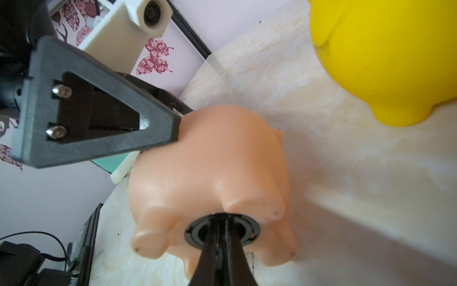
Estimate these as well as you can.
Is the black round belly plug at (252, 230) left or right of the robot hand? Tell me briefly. Right!
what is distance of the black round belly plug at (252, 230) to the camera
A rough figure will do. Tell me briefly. The depth is 9 cm.
